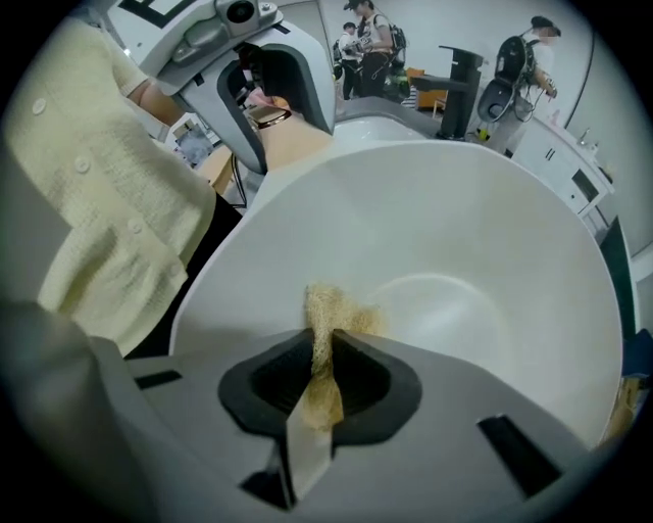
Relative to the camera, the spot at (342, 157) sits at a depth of 8.6 centimeters.
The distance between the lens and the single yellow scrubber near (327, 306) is 10.8 centimeters.
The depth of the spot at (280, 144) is 9.5 centimeters.
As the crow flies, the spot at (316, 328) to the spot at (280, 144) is 13.3 centimeters.
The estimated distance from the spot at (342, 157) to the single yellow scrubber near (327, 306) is 10.1 centimeters.
